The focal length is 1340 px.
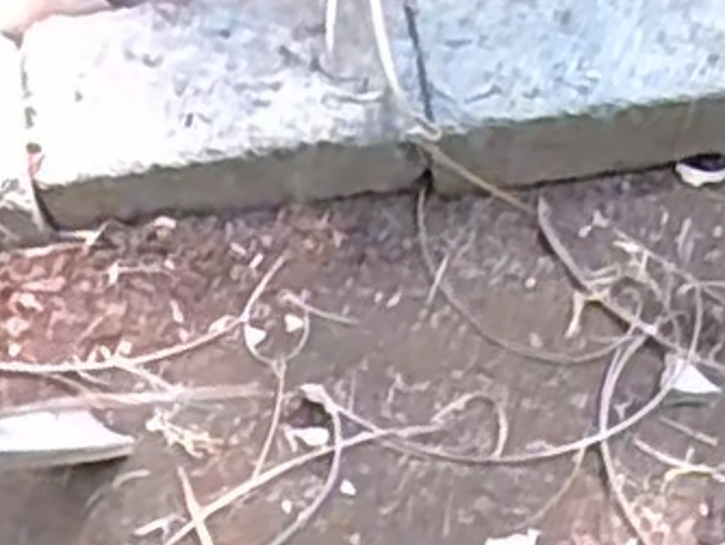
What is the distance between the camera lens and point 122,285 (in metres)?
0.73

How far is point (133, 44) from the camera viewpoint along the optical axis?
73.7cm

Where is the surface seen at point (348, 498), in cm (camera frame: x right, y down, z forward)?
(-0.7, 11.8, 69.2)

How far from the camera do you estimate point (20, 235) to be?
71.1 cm

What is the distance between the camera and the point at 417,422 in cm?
70.9

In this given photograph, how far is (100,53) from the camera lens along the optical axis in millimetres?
739

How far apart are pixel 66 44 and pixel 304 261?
17.6 cm

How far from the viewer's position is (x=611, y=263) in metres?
0.74

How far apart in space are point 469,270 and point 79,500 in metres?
0.24

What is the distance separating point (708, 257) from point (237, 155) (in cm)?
27.0

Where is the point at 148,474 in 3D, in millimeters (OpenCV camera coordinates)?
(-112, 106, 697)

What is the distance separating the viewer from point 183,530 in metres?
0.68

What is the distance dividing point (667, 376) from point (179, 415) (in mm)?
261

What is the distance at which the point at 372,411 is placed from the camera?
71.3 centimetres

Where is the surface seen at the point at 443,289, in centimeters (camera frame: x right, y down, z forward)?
(4.5, 1.0, 74.1)

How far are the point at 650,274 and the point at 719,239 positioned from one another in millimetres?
51

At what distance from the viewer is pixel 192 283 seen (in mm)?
739

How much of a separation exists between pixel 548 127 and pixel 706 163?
0.363 ft
